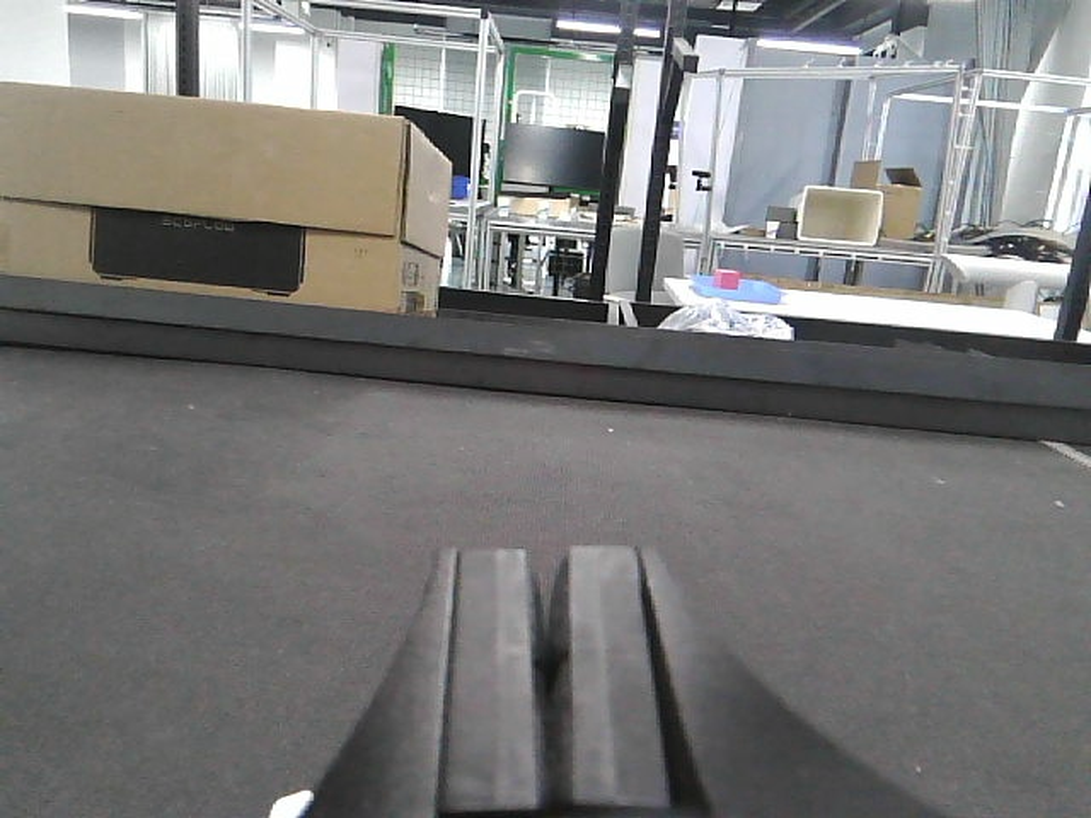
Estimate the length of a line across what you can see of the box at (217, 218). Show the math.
True size ≈ 21.0 cm
Opposite edges: (210, 294), (228, 103)
Size in pixels = sqrt((228 - 210)^2 + (294 - 103)^2) = 192 px
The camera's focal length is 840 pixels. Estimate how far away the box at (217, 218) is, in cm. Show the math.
Depth = focal length * true size / size in pixels = 840 * 21.0 / 192 = 91.9 cm
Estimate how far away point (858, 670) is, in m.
0.450
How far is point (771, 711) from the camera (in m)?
0.082
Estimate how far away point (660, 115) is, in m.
1.976
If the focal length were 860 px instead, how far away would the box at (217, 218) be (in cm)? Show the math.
Depth = focal length * true size / size in pixels = 860 * 21.0 / 192 = 94.1 cm
